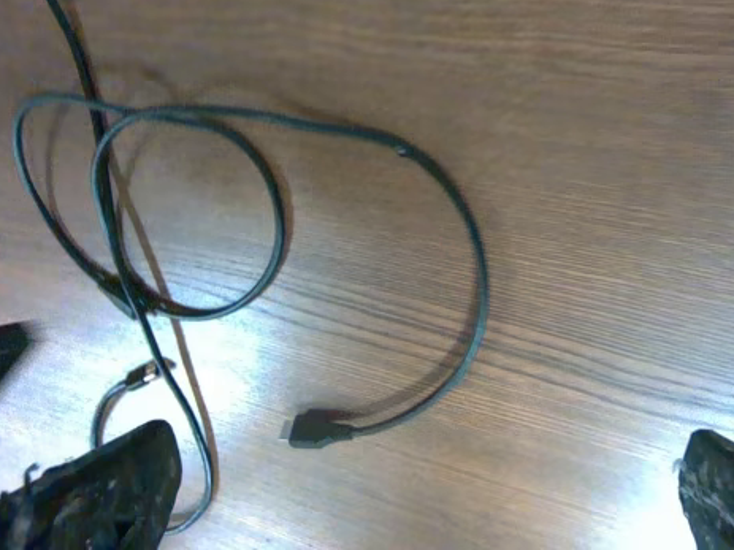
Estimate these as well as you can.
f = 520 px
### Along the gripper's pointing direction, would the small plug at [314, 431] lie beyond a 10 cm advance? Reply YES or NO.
YES.

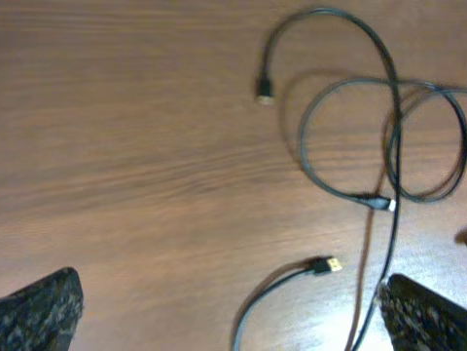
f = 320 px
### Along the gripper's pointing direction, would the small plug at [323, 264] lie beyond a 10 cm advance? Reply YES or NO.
YES.

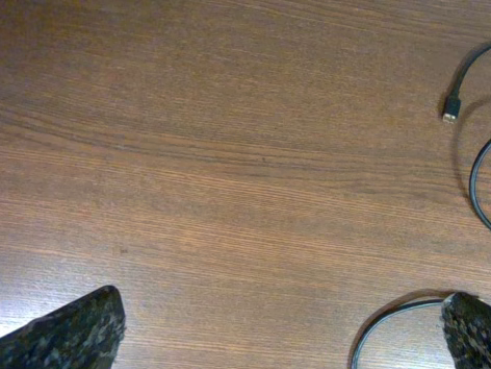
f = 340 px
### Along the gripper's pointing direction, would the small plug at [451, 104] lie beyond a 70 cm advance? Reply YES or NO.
NO.

